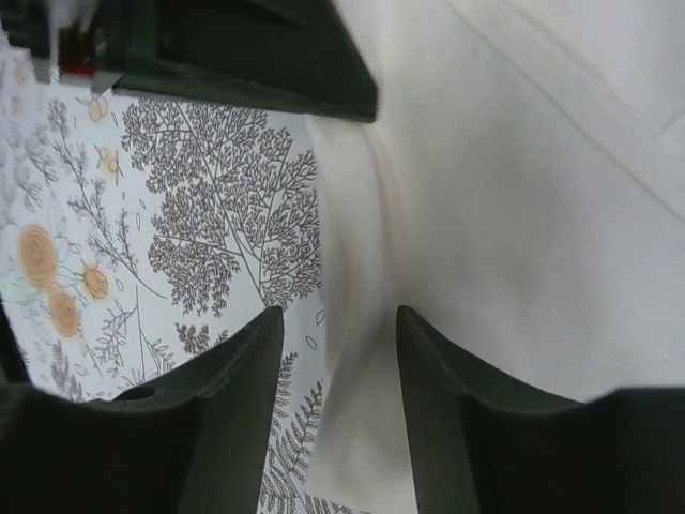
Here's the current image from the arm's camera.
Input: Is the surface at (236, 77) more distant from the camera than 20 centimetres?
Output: No.
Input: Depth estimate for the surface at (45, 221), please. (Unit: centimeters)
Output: 24.9 centimetres.
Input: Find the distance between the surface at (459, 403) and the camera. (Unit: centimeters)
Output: 6.9 centimetres.
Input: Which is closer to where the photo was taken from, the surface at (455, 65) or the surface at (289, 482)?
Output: The surface at (455, 65).
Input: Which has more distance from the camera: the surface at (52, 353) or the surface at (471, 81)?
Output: The surface at (52, 353).
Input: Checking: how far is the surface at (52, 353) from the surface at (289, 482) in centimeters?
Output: 17.9 centimetres.
